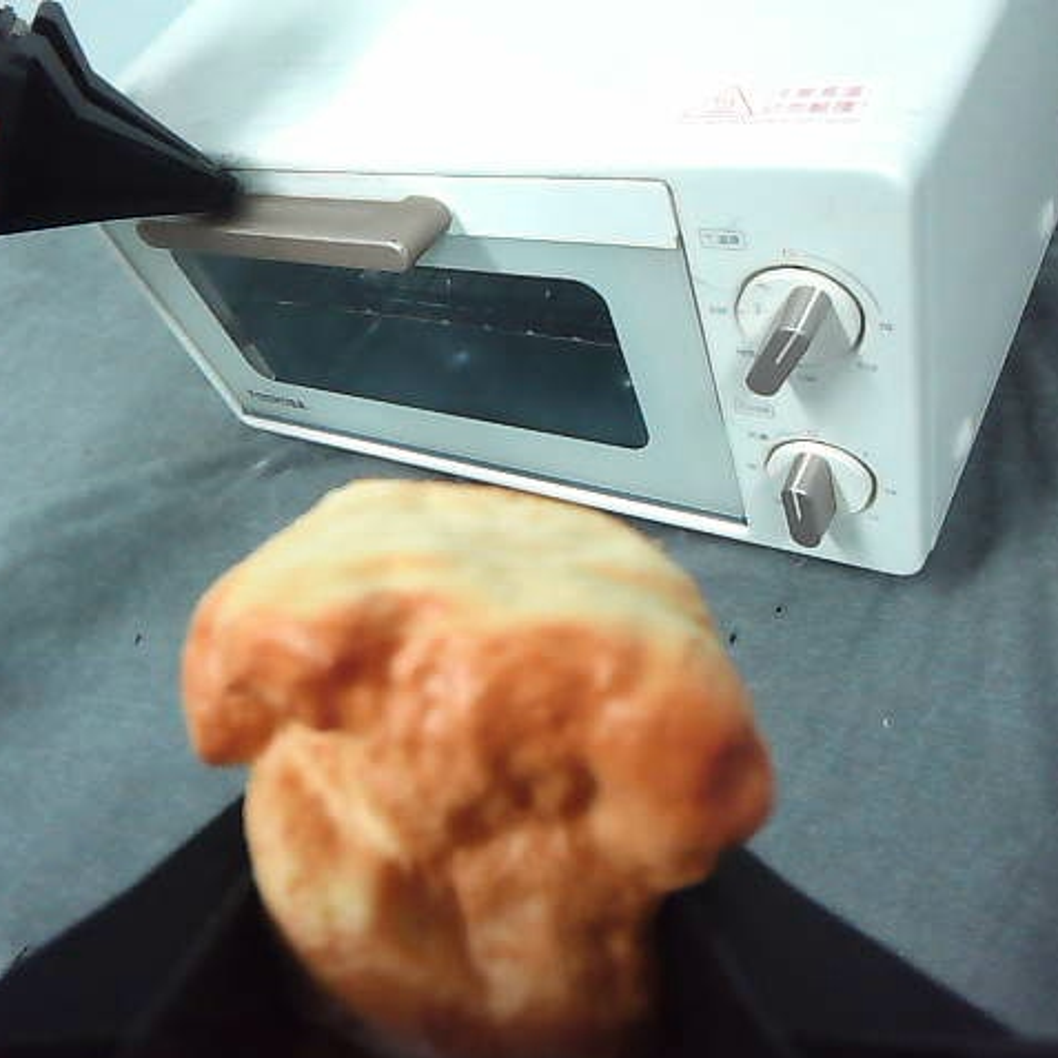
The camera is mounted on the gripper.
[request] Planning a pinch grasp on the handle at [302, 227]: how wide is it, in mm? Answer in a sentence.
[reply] Side to side, the width of the handle at [302, 227] is about 24 mm.
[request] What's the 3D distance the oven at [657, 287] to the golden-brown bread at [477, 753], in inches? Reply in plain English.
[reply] Straight-line distance, the oven at [657, 287] to the golden-brown bread at [477, 753]: 10.2 in.
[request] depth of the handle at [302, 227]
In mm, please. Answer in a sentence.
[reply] From where the picture was taken, the handle at [302, 227] is about 346 mm away.
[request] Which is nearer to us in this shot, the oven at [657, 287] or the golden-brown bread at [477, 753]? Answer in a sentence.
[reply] In the depth comparison of the oven at [657, 287] and the golden-brown bread at [477, 753], the closer one is the golden-brown bread.
